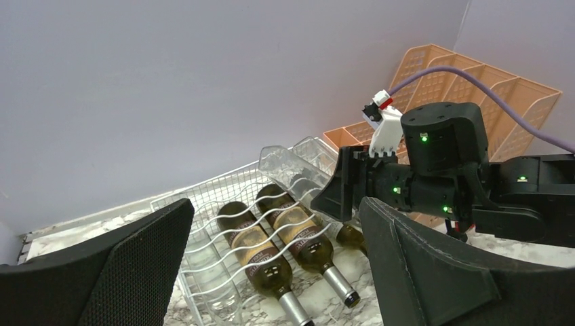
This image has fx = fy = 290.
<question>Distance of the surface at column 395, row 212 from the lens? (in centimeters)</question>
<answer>Looks like 11.9 cm.</answer>
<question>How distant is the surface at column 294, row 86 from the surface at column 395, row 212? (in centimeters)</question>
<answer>About 63.1 cm, straight-line.</answer>
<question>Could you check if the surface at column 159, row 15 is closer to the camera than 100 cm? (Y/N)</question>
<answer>Y</answer>
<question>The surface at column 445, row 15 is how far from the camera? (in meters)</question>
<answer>The surface at column 445, row 15 sits about 0.761 m away.</answer>
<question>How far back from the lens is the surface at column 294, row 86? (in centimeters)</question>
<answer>Close to 71.3 cm.</answer>
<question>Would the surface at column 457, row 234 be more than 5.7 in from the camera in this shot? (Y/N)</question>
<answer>Y</answer>
